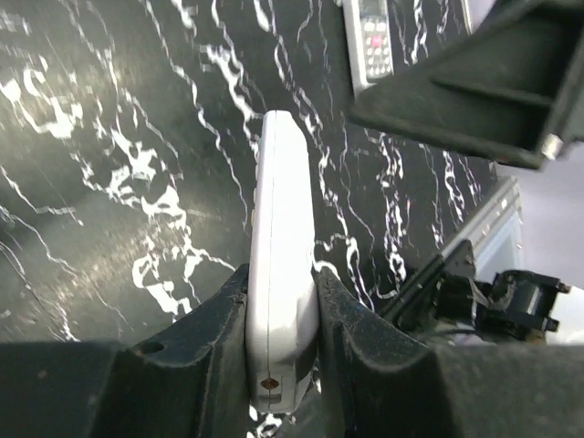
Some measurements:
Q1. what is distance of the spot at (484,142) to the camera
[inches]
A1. Close to 6.6 in.

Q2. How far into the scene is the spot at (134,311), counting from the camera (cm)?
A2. Approximately 27.7 cm.

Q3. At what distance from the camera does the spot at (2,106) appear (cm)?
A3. That's 22.0 cm.

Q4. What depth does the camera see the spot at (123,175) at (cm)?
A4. 26.5 cm from the camera.

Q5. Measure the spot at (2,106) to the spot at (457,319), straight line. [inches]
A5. I get 20.3 in.

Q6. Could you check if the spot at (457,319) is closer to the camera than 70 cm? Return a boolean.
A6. true

